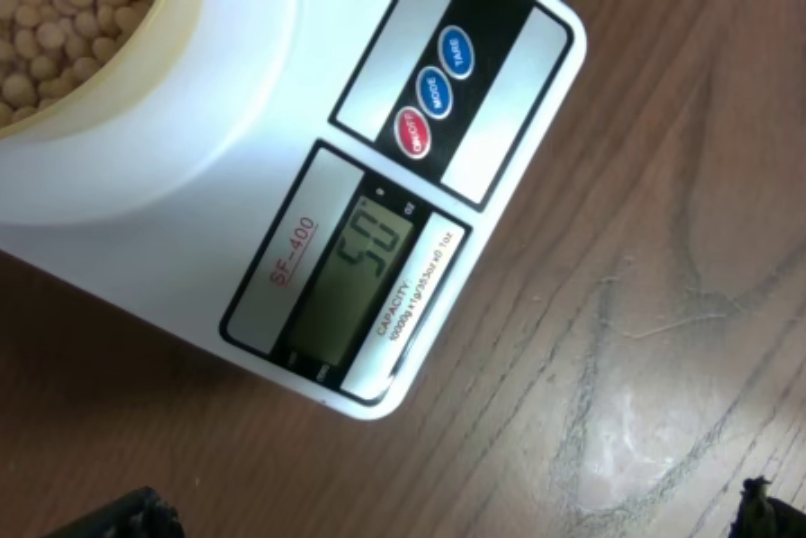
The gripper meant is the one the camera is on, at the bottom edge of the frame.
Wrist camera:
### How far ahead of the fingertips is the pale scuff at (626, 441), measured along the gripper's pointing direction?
0.109 m

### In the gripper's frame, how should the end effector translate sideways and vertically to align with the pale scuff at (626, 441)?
0.064 m to the right / 0.065 m down

